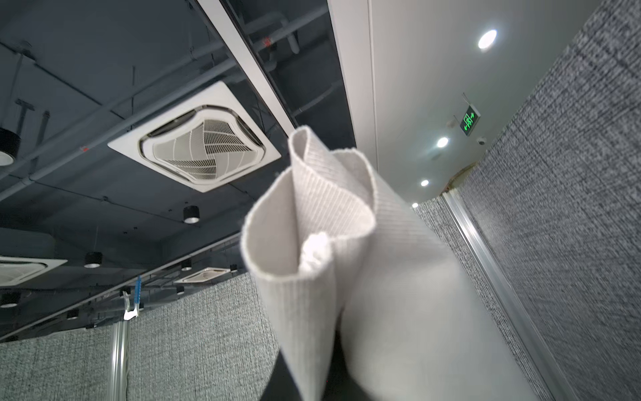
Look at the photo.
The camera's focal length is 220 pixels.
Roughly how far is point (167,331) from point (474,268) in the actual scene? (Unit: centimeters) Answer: about 100.1 cm
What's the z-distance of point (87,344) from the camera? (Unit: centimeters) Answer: about 74.2 cm
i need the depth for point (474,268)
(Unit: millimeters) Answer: about 587 mm
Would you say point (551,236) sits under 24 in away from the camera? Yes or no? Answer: yes
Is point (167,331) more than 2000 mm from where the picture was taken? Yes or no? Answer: no
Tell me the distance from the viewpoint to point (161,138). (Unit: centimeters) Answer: about 165.9 cm
